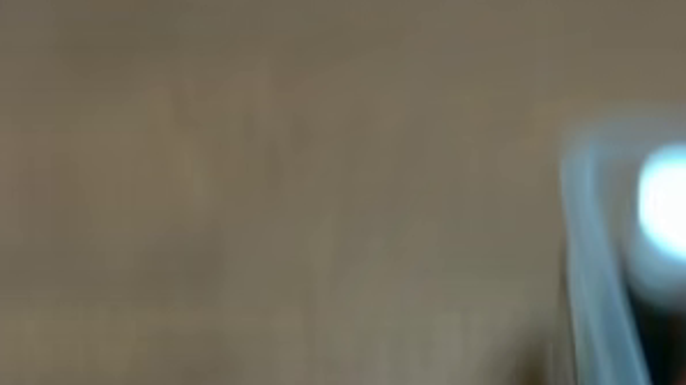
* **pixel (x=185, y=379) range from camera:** 28.6 cm
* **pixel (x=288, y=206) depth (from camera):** 35.0 cm
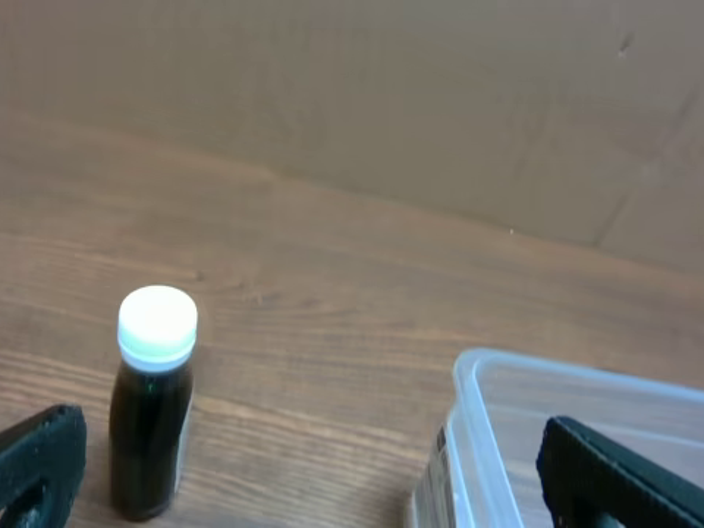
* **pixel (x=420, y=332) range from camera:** 39.8 cm
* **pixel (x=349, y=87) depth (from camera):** 54.6 cm
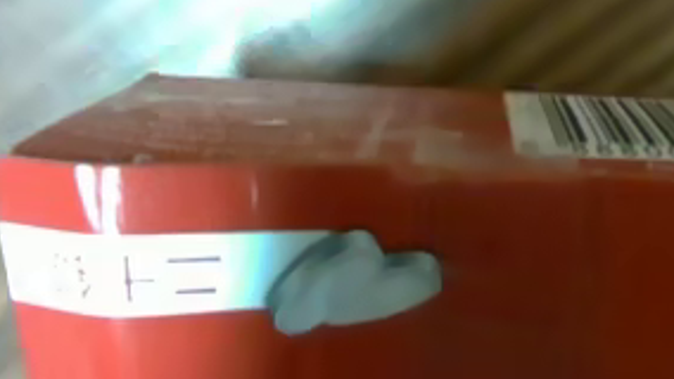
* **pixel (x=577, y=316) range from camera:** 5.1 cm
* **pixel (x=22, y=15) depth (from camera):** 10.1 cm
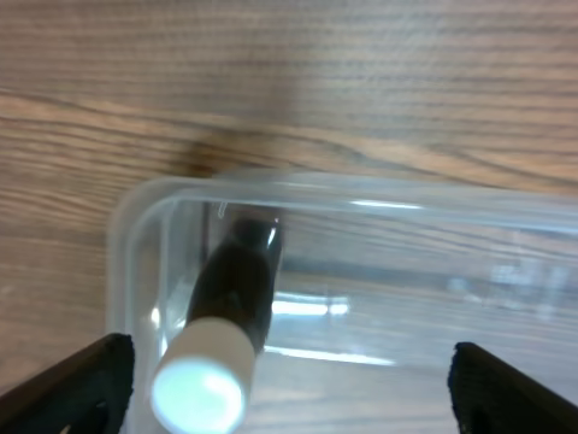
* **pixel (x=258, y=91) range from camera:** 20.2 cm
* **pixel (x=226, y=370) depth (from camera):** 10.8 cm
